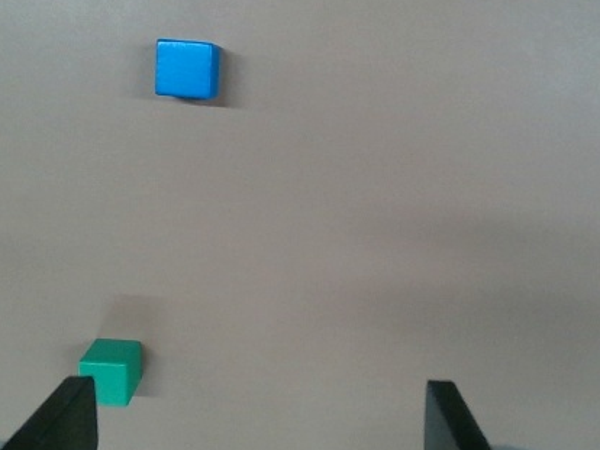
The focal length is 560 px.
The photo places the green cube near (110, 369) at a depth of 57.3 centimeters.
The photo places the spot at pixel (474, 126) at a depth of 55.4 centimeters.
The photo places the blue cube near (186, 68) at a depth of 49.2 centimeters.
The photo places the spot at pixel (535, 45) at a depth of 53.2 centimeters.
